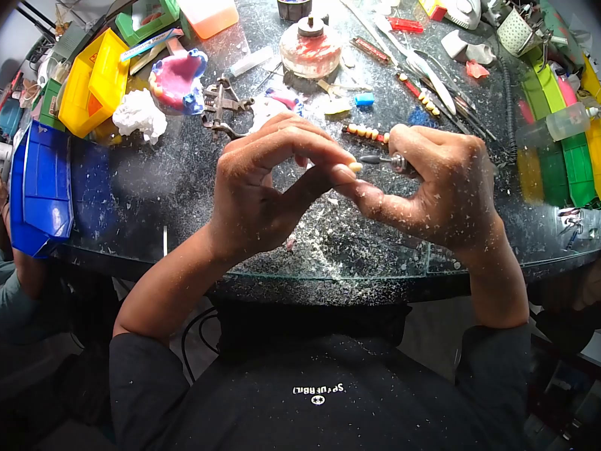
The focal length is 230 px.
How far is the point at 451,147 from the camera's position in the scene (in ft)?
0.379

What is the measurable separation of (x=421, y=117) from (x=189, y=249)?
0.303 metres

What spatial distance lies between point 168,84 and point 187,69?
25mm

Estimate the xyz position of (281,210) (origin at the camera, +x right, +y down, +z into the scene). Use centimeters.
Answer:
(-1.2, -0.9, 14.4)

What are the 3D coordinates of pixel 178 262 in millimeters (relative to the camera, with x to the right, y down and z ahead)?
(-109, 33, 183)

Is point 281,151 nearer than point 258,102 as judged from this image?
Yes

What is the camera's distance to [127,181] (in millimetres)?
253

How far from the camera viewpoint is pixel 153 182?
25.2 centimetres

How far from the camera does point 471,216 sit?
12.5 centimetres

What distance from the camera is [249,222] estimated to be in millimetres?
145

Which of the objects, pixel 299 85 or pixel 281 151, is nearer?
pixel 281 151

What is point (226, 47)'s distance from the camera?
247 mm

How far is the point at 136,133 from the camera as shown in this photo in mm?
251

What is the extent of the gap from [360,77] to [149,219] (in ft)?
1.071

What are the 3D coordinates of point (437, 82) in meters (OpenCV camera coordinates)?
(0.182, -0.190, 0.223)

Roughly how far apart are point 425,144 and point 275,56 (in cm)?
24.5

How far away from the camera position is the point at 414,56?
227 millimetres

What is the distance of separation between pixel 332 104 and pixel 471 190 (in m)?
0.195

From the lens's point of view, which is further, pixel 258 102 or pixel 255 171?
pixel 258 102

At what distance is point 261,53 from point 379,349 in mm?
427

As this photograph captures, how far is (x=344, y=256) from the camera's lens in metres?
0.250
